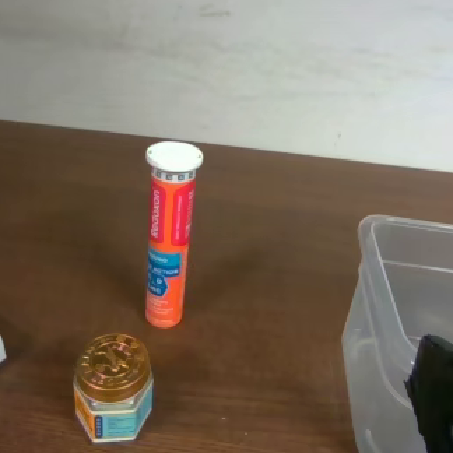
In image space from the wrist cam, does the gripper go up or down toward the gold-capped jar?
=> down
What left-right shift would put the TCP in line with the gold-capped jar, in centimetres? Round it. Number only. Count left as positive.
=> 4
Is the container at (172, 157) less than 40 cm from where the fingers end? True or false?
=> true
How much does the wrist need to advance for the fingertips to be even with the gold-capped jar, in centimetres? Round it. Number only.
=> 10
